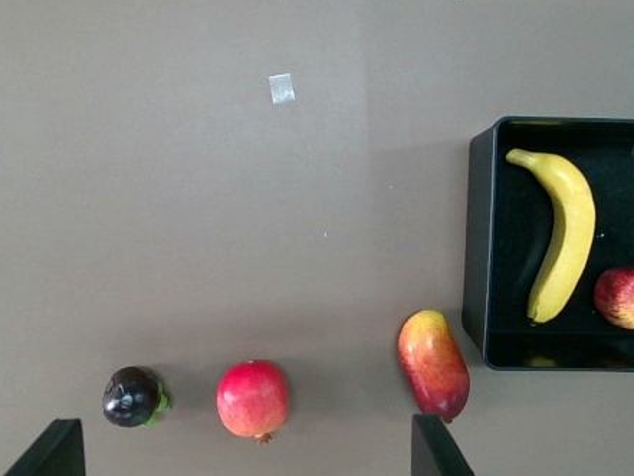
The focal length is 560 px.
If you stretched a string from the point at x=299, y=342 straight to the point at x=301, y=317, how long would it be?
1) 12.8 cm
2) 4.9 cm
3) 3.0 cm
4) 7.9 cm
3) 3.0 cm
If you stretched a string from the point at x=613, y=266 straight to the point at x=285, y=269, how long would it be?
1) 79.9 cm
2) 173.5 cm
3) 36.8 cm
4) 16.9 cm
3) 36.8 cm
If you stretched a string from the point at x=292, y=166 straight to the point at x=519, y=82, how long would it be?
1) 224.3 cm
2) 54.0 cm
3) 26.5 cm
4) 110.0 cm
3) 26.5 cm
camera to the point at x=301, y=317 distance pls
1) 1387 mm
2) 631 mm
2) 631 mm
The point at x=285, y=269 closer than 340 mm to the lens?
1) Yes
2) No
2) No
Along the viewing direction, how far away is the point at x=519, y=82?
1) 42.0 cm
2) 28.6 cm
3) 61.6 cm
3) 61.6 cm
